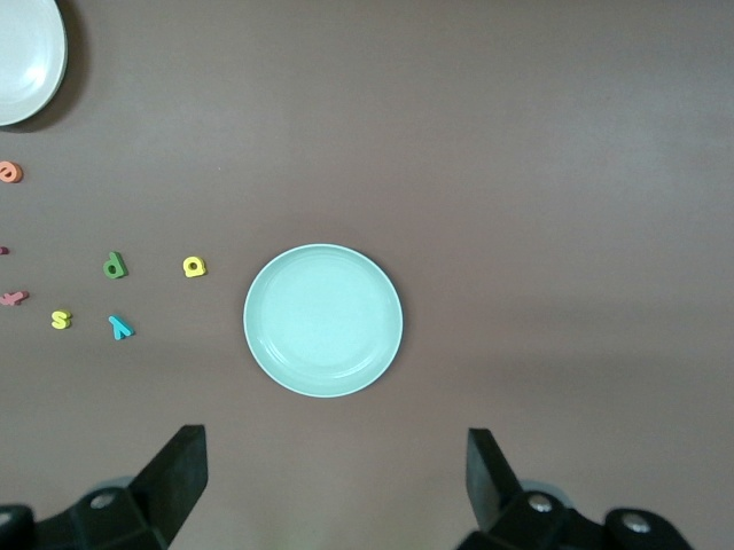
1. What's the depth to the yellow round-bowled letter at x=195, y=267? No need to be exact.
57 cm
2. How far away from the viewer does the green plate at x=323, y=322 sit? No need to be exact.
57 cm
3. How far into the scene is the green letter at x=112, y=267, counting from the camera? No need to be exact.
57 cm
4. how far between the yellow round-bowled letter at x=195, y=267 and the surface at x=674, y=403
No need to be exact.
65 cm
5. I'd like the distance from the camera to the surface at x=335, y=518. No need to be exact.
63 cm
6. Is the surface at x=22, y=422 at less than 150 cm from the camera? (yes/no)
yes
